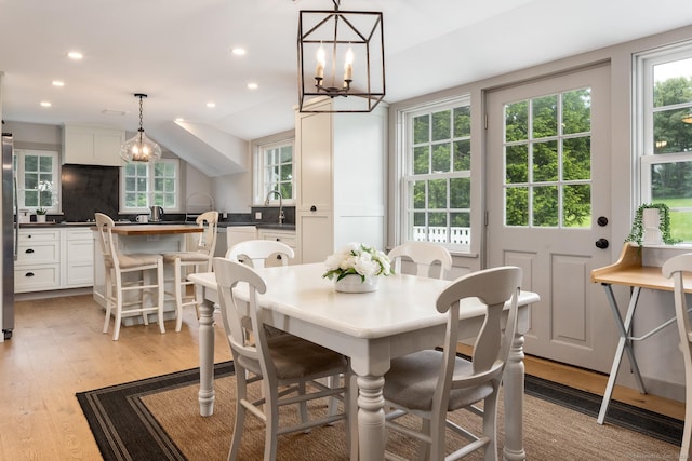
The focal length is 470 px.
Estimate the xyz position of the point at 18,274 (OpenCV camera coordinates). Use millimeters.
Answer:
(-3884, 526, 5543)

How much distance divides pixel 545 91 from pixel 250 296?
105 inches

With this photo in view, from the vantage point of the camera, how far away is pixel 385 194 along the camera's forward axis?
14.6 feet

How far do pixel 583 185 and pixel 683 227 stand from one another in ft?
2.11

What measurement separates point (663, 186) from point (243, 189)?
17.5ft

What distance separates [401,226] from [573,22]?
2.20m

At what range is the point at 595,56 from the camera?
296 centimetres

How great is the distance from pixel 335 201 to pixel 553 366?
2.12 meters

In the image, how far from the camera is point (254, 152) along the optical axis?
22.0 feet

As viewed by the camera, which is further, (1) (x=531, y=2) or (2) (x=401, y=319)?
(1) (x=531, y=2)

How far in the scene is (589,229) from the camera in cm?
308

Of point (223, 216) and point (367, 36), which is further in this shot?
point (223, 216)

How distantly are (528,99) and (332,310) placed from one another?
102 inches

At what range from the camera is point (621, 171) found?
112 inches

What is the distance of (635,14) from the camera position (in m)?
2.54

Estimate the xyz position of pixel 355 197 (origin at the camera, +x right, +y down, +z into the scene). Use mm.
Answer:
(83, -303, 4223)

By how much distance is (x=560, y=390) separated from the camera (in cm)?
278

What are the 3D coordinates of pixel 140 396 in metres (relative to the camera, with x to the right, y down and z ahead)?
(-1.19, 0.96, 2.69)

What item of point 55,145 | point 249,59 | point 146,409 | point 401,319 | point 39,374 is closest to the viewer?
point 401,319

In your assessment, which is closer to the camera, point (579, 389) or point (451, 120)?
point (579, 389)

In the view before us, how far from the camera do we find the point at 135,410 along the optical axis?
2.50m

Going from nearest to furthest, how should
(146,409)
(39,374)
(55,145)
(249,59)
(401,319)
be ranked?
(401,319), (146,409), (39,374), (249,59), (55,145)

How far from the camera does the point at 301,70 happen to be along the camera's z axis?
6.50 feet
